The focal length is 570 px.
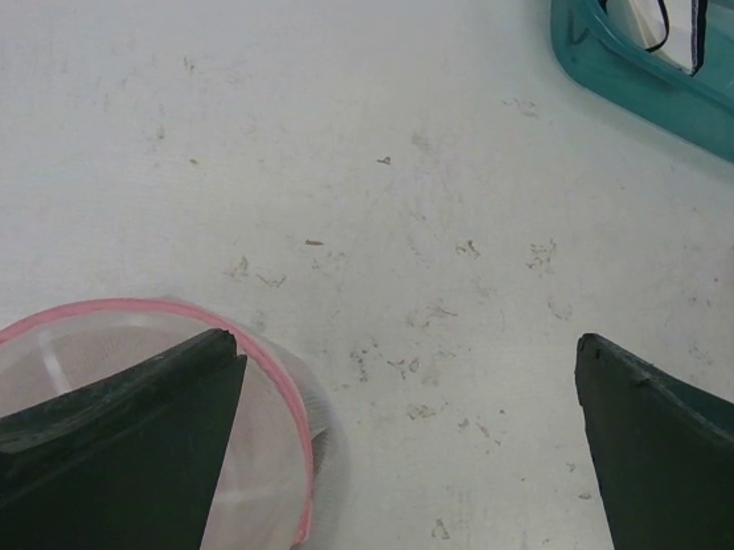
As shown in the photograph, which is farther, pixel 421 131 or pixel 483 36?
pixel 483 36

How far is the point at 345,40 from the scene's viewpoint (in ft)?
1.548

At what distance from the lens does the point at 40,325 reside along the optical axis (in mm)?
237

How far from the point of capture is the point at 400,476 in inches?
14.98

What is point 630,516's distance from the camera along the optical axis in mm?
103

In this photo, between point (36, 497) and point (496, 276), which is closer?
point (36, 497)

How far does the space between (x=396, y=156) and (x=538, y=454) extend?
0.830ft

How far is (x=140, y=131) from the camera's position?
398mm

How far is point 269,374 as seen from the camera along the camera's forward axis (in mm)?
263

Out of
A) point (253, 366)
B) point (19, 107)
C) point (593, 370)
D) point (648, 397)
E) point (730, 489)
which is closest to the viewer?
point (730, 489)

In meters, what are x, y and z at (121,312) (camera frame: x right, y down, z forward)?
(-0.099, 0.015, 0.243)

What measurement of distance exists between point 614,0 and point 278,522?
519mm

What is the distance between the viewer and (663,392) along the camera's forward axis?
0.308 ft

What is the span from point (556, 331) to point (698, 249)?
202 millimetres

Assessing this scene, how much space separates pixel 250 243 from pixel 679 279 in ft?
1.274

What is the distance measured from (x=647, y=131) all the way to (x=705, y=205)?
0.097 metres

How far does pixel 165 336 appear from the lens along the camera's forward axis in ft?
0.811

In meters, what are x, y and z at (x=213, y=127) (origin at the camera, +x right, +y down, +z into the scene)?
(-0.106, -0.104, 0.415)

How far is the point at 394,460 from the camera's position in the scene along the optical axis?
38.2cm

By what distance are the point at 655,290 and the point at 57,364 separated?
0.464 meters

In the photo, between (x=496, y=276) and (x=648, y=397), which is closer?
(x=648, y=397)

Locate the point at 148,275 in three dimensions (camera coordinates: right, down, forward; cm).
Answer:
(-13.5, 0.0, 37.2)

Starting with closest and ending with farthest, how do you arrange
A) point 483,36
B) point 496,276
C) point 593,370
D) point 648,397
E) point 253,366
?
point 648,397 < point 593,370 < point 253,366 < point 496,276 < point 483,36
